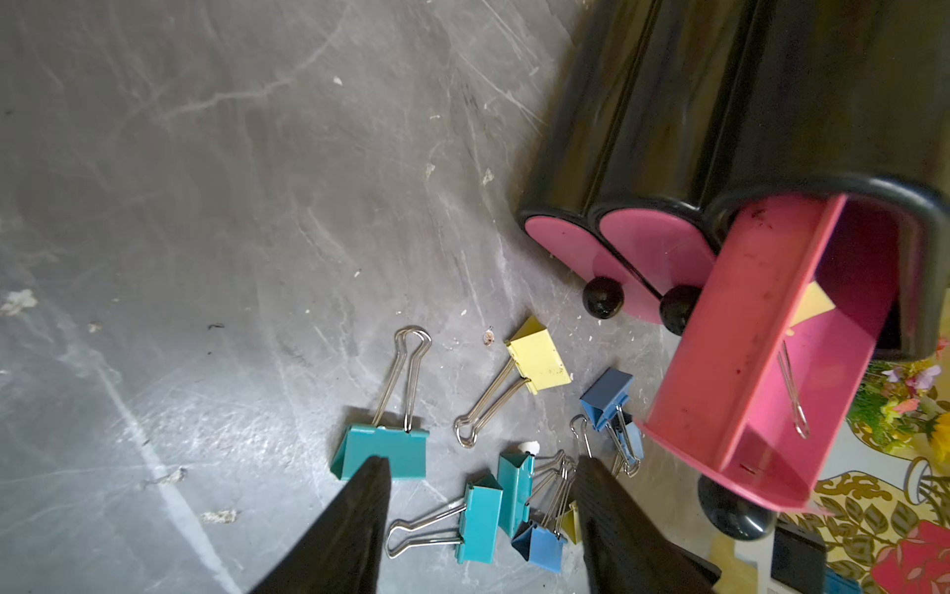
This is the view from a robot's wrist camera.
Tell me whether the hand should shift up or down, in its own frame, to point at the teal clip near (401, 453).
Move down.
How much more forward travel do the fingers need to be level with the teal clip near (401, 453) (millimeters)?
Roughly 71 millimeters.
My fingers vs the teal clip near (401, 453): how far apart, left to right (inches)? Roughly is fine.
From here, 2 inches left.
